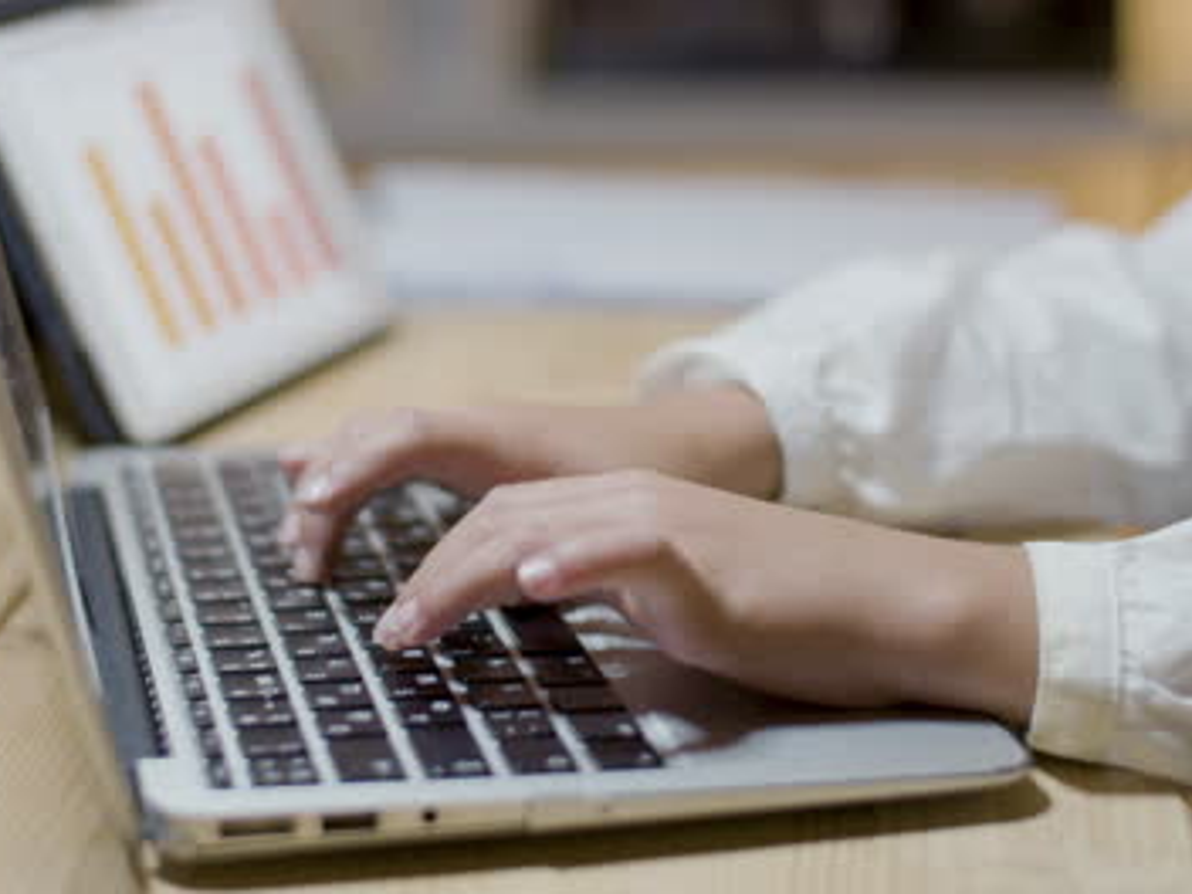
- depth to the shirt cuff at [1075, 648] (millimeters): 710
